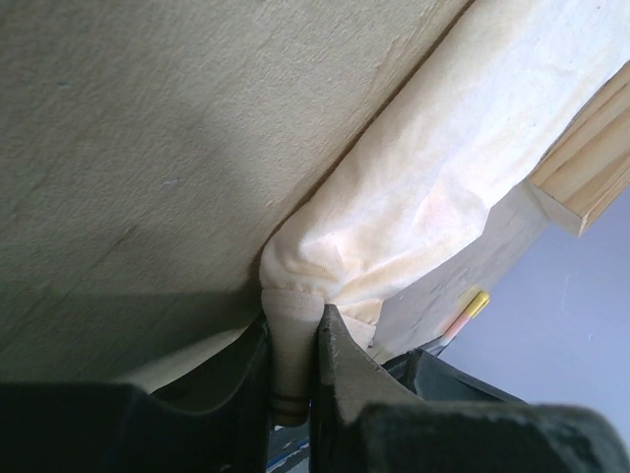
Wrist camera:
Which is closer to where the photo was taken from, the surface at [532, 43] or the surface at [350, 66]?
the surface at [350, 66]

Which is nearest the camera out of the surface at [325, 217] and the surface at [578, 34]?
the surface at [325, 217]

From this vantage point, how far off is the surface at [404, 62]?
around 10.9 centimeters

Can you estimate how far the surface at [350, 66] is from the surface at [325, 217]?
around 4.1 centimeters

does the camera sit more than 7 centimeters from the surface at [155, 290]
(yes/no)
yes

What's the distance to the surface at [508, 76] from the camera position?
around 12.7 centimeters

